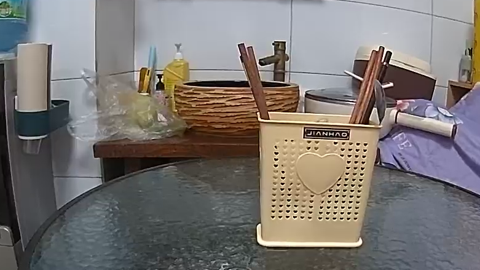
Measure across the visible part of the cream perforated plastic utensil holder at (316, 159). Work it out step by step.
Actual size ≈ 13.2 cm
Opposite edges: (261, 178), (370, 183)
Size in pixels = √((370 - 261)² + (183 - 178)²) = 109 px
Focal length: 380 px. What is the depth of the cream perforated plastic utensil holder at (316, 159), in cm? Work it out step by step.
Distance from the camera = focal length · actual size / size in pixels = 380 · 13.2 / 109 = 46.0 cm
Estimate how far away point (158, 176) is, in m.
0.73
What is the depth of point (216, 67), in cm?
137.3
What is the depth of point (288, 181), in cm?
43.2
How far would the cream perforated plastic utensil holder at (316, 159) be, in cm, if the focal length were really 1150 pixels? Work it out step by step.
Distance from the camera = focal length · actual size / size in pixels = 1150 · 13.2 / 109 = 139.3 cm
